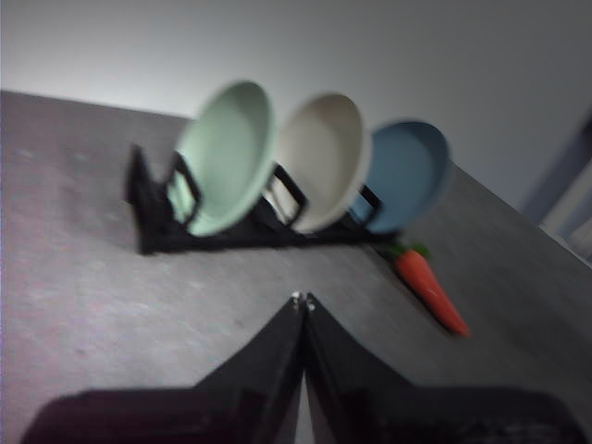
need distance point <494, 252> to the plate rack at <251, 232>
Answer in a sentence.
A string stretched from point <494, 252> to the plate rack at <251, 232> would measure 50.9 cm.
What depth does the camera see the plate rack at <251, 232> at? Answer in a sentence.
The z-distance from the camera to the plate rack at <251, 232> is 55.8 cm.
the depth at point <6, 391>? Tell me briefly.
Point <6, 391> has a depth from the camera of 30.9 cm.
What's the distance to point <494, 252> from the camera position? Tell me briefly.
The scene depth at point <494, 252> is 81.3 cm.
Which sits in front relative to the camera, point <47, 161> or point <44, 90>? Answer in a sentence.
From the camera's viewpoint, the closer of point <47, 161> and point <44, 90> is point <47, 161>.
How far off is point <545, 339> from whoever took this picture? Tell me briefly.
Point <545, 339> sits 62.9 cm from the camera.
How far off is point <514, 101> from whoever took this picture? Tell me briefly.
The depth of point <514, 101> is 125.6 cm.
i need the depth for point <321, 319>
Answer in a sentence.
Relative to the camera, point <321, 319> sits at a depth of 11.0 cm.
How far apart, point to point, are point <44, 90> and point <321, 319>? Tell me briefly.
From point <44, 90> to point <321, 319> it is 75.1 cm.
